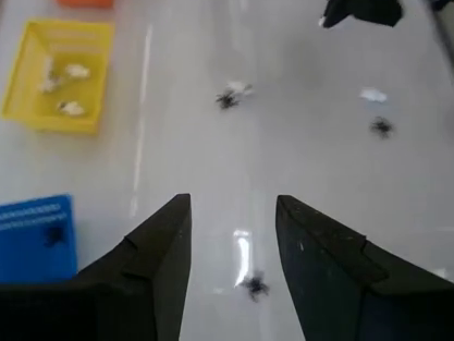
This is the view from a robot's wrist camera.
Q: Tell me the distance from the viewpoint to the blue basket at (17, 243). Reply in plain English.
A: The blue basket is at a depth of 399 millimeters.
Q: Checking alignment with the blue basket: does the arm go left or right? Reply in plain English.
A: The blue basket is positioned to the gripper's left.
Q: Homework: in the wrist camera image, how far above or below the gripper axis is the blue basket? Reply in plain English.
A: On the wrist cam picture, the blue basket is away from where the fingers aim, vertically, by 183 millimeters down.
